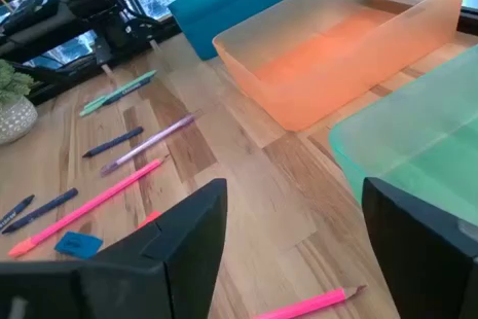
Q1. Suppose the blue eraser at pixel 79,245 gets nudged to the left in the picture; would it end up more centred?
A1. no

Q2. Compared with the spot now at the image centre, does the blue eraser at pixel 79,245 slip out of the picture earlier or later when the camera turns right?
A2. earlier

